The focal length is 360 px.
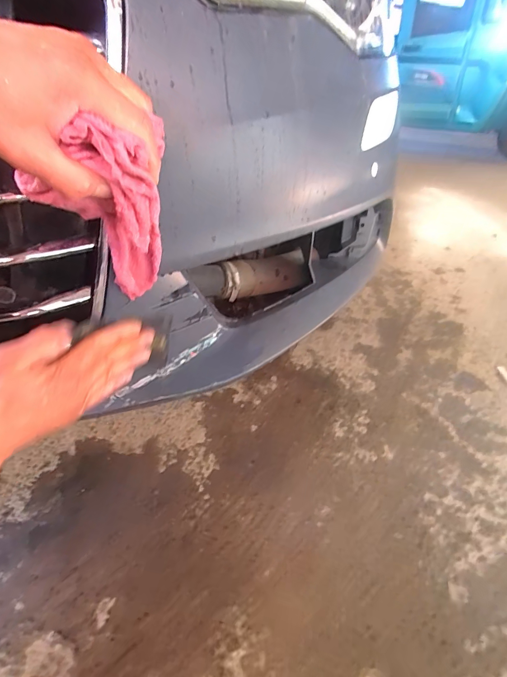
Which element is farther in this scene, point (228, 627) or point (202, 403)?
point (202, 403)

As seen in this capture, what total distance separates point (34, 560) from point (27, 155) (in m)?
0.58

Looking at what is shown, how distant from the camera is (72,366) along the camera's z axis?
1.109ft

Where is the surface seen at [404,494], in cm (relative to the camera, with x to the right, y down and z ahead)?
(25.1, 25.2, 62.4)

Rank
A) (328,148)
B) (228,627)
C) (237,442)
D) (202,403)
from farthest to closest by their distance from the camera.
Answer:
(202,403), (237,442), (228,627), (328,148)

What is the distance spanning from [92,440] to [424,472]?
61.7 centimetres

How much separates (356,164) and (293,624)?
60.4 cm

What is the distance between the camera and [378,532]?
1.889 feet

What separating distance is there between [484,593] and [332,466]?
0.25 m

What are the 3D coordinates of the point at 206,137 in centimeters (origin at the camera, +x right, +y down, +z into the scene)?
(-4.5, -19.5, 32.7)

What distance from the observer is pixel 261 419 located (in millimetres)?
758

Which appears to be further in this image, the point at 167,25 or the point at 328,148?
the point at 328,148

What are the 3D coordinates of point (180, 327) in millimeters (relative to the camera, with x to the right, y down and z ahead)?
(-89, -16, 443)

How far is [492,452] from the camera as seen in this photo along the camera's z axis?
683 millimetres

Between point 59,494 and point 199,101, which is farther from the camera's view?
point 59,494

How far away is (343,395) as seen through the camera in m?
0.80

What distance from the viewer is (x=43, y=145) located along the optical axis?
22.1 centimetres

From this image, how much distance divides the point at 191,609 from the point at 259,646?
0.09 meters

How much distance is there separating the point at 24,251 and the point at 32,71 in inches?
6.46

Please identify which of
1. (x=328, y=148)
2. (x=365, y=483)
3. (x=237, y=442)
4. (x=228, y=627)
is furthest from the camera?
(x=237, y=442)

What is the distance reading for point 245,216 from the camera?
37.6 cm

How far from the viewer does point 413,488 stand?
2.069ft

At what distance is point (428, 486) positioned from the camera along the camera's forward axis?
0.63 metres
